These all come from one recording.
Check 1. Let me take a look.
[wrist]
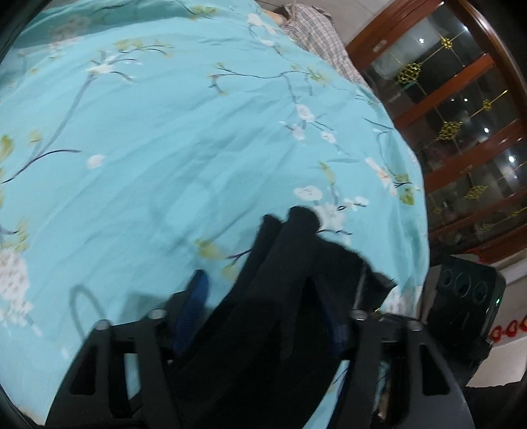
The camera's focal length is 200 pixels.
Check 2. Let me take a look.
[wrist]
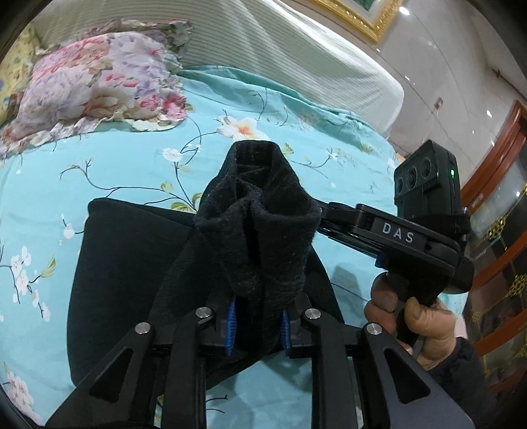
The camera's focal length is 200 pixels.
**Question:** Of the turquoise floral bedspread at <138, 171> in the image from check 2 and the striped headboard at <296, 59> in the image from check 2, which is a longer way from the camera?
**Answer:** striped headboard

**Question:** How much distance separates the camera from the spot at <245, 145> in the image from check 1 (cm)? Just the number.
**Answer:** 15.3

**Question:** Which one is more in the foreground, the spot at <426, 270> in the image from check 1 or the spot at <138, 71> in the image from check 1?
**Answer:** spot at <138, 71> in the image from check 1

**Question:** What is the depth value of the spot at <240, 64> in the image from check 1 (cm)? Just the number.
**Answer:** 18.3

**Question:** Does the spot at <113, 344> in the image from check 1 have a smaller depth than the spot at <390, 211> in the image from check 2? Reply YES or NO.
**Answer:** YES

